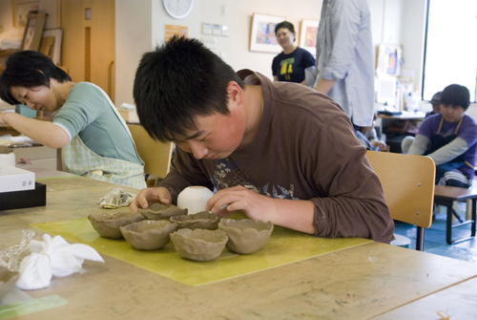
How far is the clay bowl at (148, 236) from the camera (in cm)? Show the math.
Opposite edges: (119, 228), (176, 228)
Real size ~ 9.8 cm
Size in pixels = 176 - 119 = 57 px
Focal length ~ 460 px
Distance = focal length * real size / size in pixels = 460 * 9.8 / 57 = 79.1 cm
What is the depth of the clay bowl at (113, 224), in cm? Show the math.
Opposite edges: (87, 218), (143, 218)
Real size ~ 10.5 cm
Size in pixels = 143 - 87 = 56 px
Distance = focal length * real size / size in pixels = 460 * 10.5 / 56 = 86.2 cm
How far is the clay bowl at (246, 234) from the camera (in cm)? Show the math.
Opposite edges: (218, 228), (273, 229)
Real size ~ 9.3 cm
Size in pixels = sqrt((273 - 218)**2 + (229 - 228)**2) = 55 px
Distance = focal length * real size / size in pixels = 460 * 9.3 / 55 = 77.8 cm
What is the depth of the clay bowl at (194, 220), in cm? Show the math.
Opposite edges: (169, 219), (219, 221)
Real size ~ 9.3 cm
Size in pixels = sqrt((219 - 169)**2 + (221 - 219)**2) = 50 px
Distance = focal length * real size / size in pixels = 460 * 9.3 / 50 = 85.6 cm
